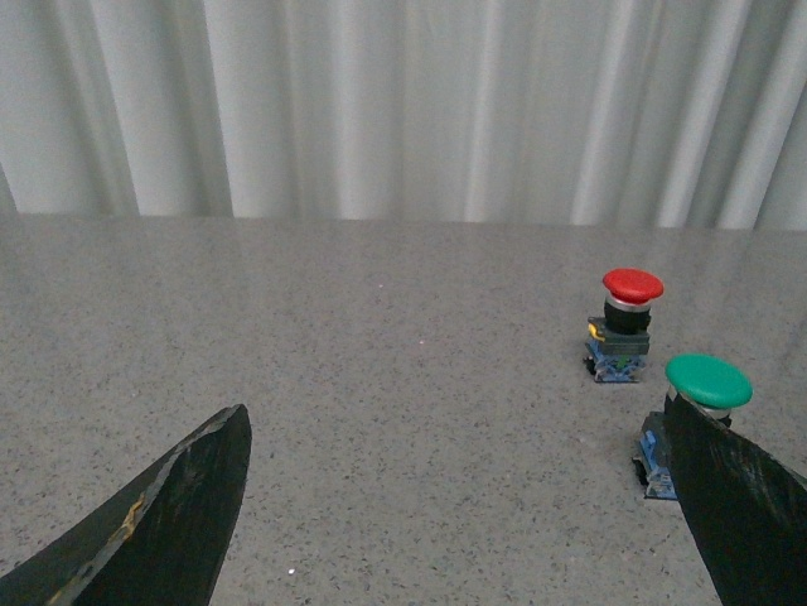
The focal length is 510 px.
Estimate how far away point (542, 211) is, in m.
0.66
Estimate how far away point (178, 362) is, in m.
0.38
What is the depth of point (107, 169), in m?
0.69
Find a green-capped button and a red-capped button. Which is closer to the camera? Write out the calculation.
Green-capped button: pixel (706, 380), depth ≈ 24.3 cm
Red-capped button: pixel (631, 285), depth ≈ 33.0 cm
Depths: 24.3 < 33.0
Answer: green-capped button
